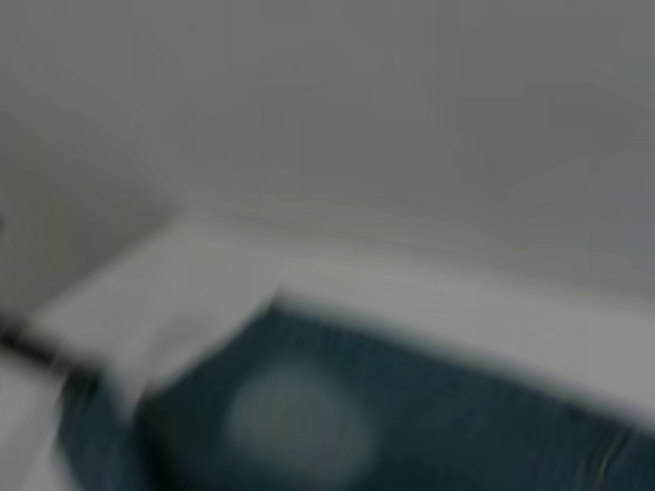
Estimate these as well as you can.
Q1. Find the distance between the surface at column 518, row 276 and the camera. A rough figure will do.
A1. 50 cm

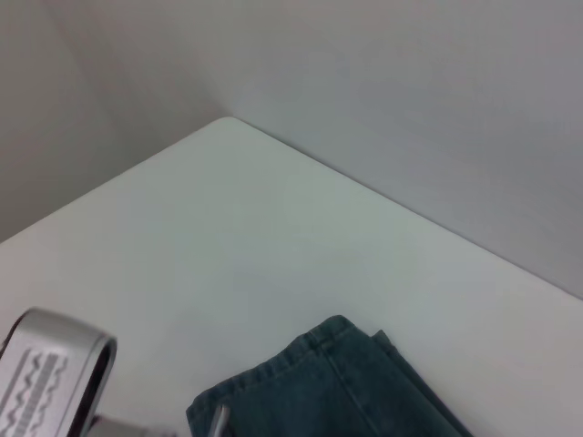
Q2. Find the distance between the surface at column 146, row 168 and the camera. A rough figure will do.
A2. 83 cm

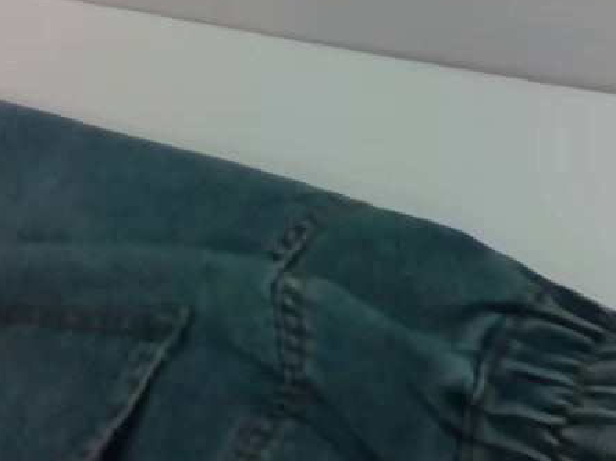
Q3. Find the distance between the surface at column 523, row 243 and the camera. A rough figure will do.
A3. 30 cm

